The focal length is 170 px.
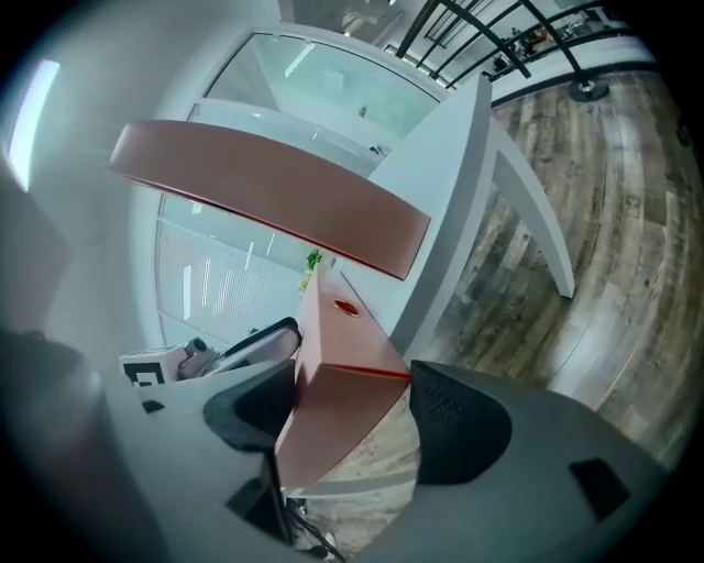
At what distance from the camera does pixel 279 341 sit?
0.470 ft

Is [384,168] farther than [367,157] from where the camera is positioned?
No

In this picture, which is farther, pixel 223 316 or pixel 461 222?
pixel 223 316

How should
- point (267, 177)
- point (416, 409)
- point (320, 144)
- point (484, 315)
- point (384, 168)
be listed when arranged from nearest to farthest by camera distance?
point (416, 409)
point (267, 177)
point (384, 168)
point (484, 315)
point (320, 144)

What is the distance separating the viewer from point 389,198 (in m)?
0.112

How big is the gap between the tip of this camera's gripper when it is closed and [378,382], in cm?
3.7

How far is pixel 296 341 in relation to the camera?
15.2 centimetres

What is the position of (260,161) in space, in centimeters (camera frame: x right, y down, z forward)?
(-6.1, -8.2, 9.1)

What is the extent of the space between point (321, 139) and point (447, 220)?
142.5cm

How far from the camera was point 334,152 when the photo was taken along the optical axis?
42.84 inches

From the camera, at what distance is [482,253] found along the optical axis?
79.1 centimetres

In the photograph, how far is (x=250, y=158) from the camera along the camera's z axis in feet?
0.291

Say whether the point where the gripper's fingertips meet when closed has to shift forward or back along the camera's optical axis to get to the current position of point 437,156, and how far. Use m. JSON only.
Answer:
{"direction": "forward", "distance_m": 0.031}

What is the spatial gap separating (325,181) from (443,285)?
115 millimetres

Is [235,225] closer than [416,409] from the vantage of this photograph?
No

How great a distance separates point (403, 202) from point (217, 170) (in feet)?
0.452

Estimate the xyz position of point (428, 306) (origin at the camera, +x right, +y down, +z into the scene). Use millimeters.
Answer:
(61, 20, 120)

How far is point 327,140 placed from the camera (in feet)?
3.424

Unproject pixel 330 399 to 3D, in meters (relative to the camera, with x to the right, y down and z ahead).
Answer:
(-0.010, 0.062, 0.075)

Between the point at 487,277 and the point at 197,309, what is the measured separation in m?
2.440

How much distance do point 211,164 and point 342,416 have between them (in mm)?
186

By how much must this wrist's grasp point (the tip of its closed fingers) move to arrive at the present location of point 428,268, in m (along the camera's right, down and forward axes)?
(0.064, -0.062, 0.007)

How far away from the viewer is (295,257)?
1.340 metres

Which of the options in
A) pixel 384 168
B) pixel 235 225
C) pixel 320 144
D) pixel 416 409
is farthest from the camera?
pixel 235 225

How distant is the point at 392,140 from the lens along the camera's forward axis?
1.999 meters

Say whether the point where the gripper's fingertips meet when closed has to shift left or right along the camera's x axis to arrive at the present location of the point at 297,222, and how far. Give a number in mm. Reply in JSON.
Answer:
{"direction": "left", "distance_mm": 28}

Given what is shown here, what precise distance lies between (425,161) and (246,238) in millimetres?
1428
